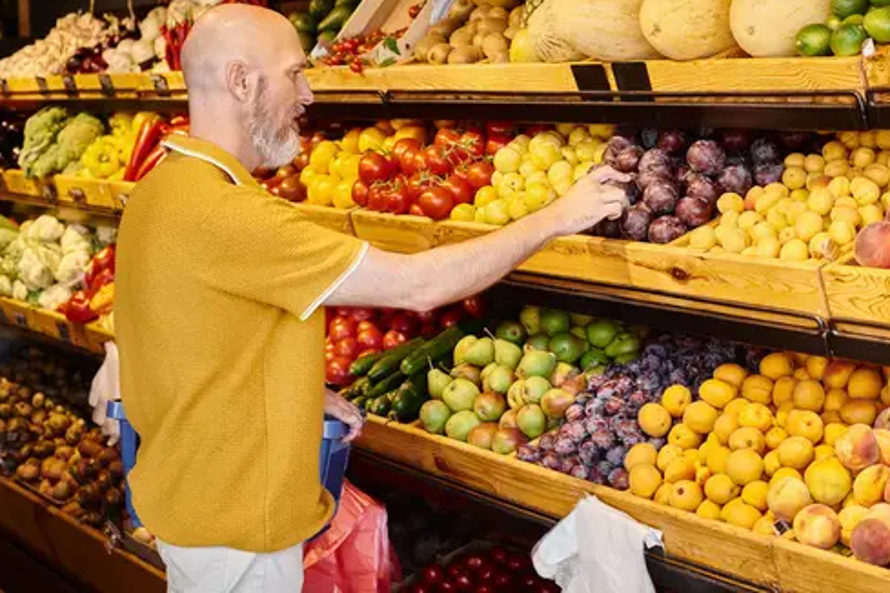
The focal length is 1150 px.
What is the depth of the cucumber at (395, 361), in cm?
375.0
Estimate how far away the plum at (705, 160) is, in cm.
293.6
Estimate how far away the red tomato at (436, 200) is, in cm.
350.0
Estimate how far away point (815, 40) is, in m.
2.510
